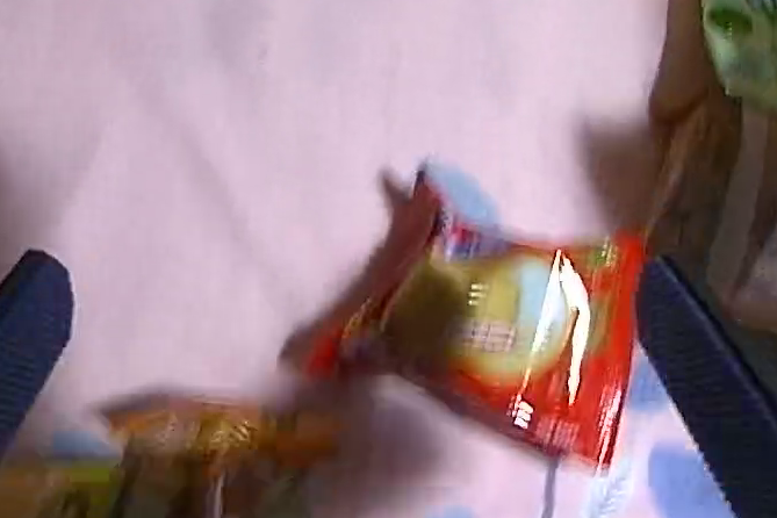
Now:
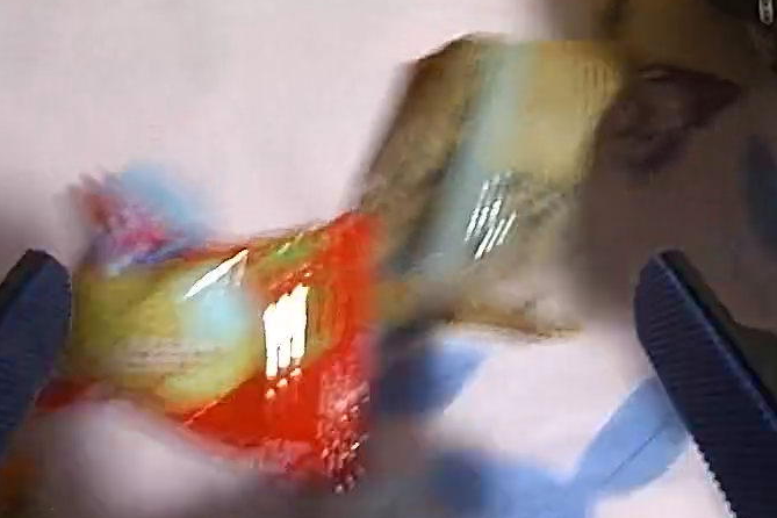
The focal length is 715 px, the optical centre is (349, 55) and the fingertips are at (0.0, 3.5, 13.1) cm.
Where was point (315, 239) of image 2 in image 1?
[611, 251]
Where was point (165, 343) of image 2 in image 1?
[493, 324]
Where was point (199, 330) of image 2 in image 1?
[520, 317]
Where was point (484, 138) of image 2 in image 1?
[735, 182]
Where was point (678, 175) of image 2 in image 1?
out of view
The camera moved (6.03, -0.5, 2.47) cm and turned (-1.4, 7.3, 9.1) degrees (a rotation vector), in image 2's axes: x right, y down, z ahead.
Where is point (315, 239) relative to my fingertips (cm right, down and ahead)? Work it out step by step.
In image 1: (611, 251)
Lens distortion: too large to triangulate
Depth ≈ 15.7 cm
Right of the camera ≈ -0.8 cm
Down from the camera ≈ 4.2 cm
From the fingertips = (right, down, depth) − fingertips = (-0.8, 4.2, 15.7) − (0.0, 3.5, 13.1) = (-0.8, 0.7, 2.6) cm
Between the fingers? no
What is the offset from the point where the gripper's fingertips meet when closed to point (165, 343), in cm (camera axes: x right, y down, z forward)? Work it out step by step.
In image 1: (493, 324)
Lens distortion: too large to triangulate
Depth ≈ 13.6 cm
Right of the camera ≈ -3.8 cm
Down from the camera ≈ 6.0 cm
From the fingertips = (right, down, depth) − fingertips = (-3.8, 6.0, 13.6) − (0.0, 3.5, 13.1) = (-3.8, 2.5, 0.5) cm
Between the fingers? no
